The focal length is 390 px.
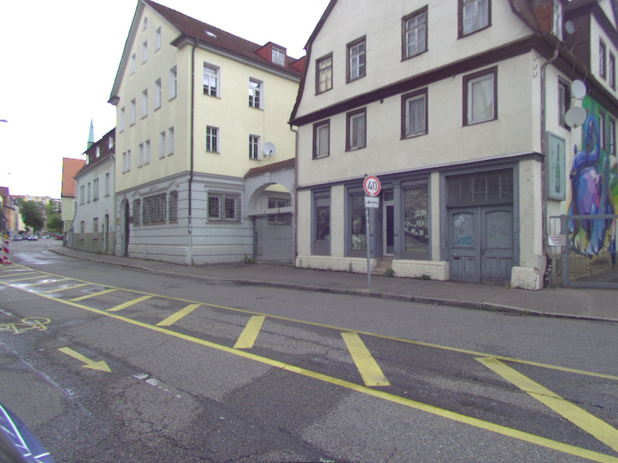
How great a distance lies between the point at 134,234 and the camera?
2480cm

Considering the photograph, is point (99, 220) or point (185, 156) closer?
point (185, 156)

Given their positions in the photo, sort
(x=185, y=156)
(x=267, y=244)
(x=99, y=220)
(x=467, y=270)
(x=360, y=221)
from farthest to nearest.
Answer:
(x=99, y=220) > (x=267, y=244) > (x=185, y=156) > (x=360, y=221) > (x=467, y=270)

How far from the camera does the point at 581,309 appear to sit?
7878mm

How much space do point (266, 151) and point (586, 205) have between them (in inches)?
589

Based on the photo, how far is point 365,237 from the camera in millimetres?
15051

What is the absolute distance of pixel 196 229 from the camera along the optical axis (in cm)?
1938

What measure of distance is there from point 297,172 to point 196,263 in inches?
265

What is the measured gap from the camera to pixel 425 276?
1255 cm

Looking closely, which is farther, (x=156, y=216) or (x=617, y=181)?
(x=156, y=216)

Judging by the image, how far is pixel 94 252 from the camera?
3228 cm

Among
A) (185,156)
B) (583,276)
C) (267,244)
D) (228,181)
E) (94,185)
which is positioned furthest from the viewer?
(94,185)

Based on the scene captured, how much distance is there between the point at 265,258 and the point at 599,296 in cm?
1597

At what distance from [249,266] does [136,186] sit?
10.2 meters

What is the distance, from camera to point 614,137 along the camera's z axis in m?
16.0

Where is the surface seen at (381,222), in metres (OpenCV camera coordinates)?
(2.79, -0.35, 14.77)

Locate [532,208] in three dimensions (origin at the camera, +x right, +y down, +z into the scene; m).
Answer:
(6.09, -0.60, 10.39)

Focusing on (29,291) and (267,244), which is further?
(267,244)

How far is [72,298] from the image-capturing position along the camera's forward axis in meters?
9.43

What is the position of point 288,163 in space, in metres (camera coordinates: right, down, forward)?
(-0.97, -3.17, 18.46)

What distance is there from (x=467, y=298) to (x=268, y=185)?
12837mm

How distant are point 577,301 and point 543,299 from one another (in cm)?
68

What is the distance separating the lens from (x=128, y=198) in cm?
2582
